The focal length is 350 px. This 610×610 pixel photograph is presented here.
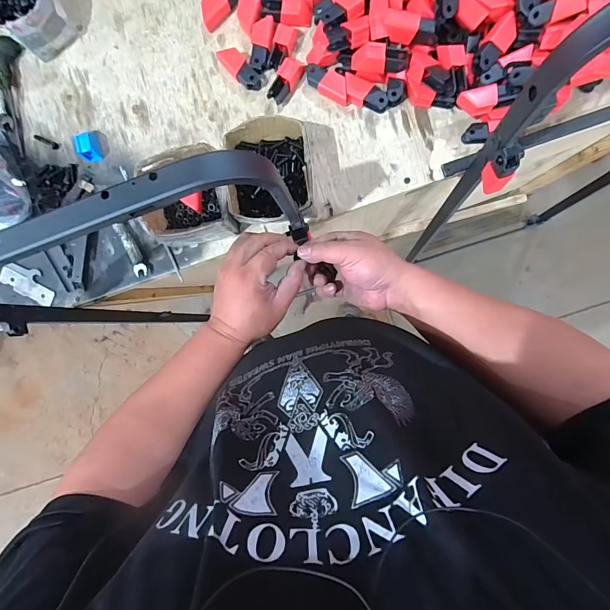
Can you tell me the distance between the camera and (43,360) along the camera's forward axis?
1.544m

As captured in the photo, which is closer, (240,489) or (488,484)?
(488,484)

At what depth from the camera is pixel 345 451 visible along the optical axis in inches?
9.81

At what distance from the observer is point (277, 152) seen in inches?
24.38

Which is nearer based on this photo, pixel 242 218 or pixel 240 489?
pixel 240 489

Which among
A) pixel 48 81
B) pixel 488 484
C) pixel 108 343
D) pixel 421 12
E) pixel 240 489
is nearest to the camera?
pixel 488 484

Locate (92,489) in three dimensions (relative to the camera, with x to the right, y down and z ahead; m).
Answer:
(-0.187, 0.162, 0.310)

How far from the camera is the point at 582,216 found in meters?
1.609

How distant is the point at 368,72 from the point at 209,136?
30.2 cm

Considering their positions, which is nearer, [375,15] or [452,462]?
[452,462]

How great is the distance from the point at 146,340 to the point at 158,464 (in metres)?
1.328

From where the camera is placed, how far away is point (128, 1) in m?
0.667

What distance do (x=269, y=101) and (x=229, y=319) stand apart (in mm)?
454

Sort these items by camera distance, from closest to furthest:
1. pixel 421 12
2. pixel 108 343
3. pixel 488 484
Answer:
1. pixel 488 484
2. pixel 421 12
3. pixel 108 343

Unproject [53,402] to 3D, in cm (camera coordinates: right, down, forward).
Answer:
(-110.0, 42.7, 154.2)

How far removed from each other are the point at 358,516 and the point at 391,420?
0.224 ft

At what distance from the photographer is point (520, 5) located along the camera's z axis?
0.537 m

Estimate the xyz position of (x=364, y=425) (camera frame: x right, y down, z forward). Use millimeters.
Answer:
(43, 87, 255)

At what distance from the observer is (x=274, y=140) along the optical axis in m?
0.618

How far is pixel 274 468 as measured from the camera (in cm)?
25.3

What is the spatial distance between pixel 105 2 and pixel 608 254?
1.979m

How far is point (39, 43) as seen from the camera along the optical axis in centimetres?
64.4

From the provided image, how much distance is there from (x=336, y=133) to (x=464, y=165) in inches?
9.00
